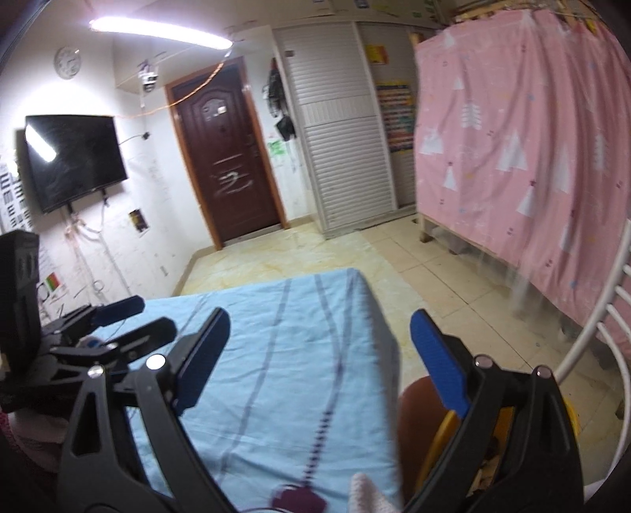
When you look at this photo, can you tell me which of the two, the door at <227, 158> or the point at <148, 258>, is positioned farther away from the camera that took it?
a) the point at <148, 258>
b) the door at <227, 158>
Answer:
b) the door at <227, 158>
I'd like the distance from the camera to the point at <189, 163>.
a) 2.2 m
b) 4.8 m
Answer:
a) 2.2 m
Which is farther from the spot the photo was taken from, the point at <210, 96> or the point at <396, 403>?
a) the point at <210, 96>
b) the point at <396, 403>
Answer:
a) the point at <210, 96>
